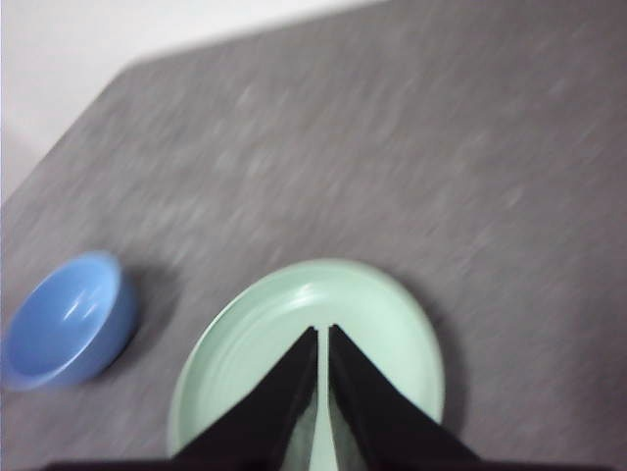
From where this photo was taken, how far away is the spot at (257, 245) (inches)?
The spot at (257, 245) sits about 17.4 in away.
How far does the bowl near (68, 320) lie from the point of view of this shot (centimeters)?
It's roughly 46.7 cm from the lens.
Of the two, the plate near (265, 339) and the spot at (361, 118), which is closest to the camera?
The plate near (265, 339), it seems.
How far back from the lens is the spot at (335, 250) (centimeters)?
Maybe 39.6 cm.
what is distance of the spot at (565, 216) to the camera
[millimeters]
Approximately 324 mm.
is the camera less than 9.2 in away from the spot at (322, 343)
no
